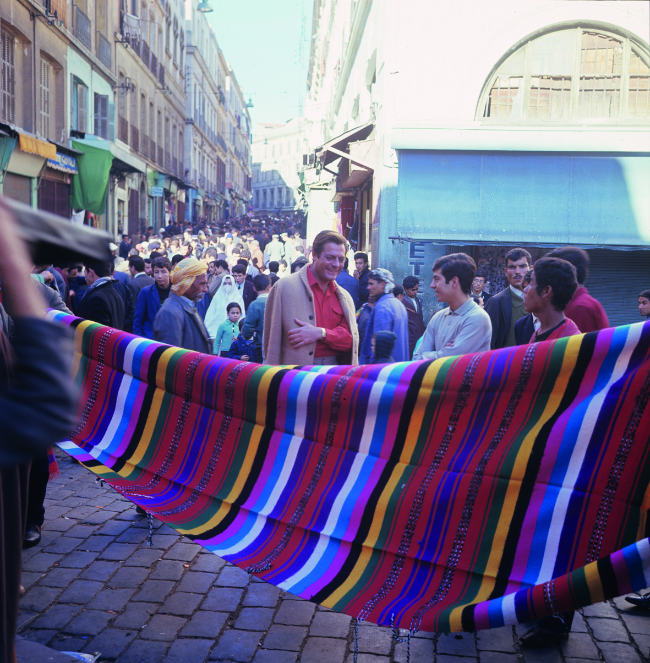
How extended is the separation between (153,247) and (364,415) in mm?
13046

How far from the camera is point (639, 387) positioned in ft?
8.74

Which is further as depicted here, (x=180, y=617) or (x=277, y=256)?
(x=277, y=256)

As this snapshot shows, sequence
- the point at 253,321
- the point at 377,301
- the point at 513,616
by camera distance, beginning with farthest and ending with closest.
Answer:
the point at 253,321, the point at 377,301, the point at 513,616

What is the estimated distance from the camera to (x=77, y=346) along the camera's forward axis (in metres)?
4.71

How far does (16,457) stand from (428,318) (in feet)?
38.0

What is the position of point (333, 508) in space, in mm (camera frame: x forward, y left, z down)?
(3215, -39, 838)

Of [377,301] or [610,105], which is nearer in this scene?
[377,301]

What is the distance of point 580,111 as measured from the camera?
41.8 feet

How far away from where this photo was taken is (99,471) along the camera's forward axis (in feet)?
13.2

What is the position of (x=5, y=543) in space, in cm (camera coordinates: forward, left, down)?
(181, 85, 56)

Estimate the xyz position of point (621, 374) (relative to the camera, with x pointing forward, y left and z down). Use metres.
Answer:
(2.73, -1.19, 0.17)

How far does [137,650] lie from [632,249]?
11707 millimetres

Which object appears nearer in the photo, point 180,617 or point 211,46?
point 180,617

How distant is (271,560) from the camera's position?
10.1 feet

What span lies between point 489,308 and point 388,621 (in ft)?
14.1

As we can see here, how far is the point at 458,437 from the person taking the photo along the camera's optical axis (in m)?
3.02

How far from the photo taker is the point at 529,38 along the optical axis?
12250 millimetres

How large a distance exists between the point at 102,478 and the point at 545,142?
10747 millimetres

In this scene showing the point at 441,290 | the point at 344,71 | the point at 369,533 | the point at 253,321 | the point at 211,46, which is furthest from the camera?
the point at 211,46

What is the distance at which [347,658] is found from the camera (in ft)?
10.5

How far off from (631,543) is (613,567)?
404 mm

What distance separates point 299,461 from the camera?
343 cm
